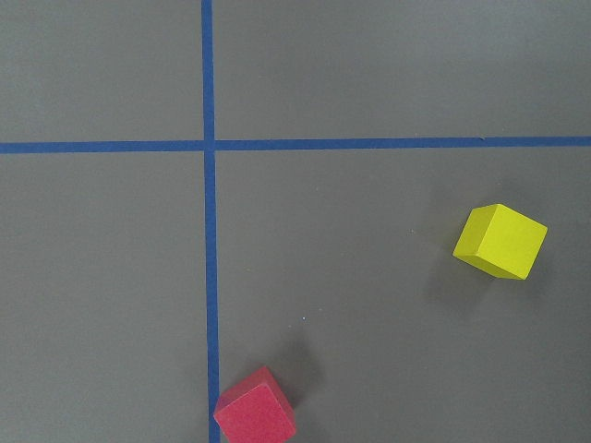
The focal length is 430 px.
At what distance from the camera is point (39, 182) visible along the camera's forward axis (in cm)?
38.9

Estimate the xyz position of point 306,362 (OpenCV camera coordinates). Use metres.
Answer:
(0.010, 0.128, 0.396)

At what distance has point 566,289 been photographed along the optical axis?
42.0cm

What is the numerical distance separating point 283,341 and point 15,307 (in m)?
0.242

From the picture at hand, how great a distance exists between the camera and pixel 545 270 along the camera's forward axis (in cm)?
42.0

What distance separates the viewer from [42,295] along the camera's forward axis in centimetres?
38.3

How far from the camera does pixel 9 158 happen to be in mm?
389

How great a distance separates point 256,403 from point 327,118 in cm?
26.3

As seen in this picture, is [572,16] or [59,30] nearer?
[59,30]

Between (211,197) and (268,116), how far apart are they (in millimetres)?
94

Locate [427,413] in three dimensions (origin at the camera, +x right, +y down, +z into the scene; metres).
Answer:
(0.123, 0.178, 0.402)

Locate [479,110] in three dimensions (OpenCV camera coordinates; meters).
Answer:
(0.183, -0.113, 0.426)

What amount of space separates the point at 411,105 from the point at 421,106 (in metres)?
0.010

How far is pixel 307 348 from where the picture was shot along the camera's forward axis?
0.397 m

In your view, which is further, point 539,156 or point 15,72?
point 539,156

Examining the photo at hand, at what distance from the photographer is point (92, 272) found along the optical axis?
1.272ft

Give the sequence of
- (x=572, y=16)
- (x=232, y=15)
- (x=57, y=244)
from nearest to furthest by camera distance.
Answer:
(x=57, y=244) → (x=232, y=15) → (x=572, y=16)

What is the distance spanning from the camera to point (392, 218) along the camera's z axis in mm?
412

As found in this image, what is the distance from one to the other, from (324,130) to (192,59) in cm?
14.2

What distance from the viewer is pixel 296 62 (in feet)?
1.361

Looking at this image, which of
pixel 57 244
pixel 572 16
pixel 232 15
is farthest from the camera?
pixel 572 16

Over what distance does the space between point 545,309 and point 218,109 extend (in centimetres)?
37.1
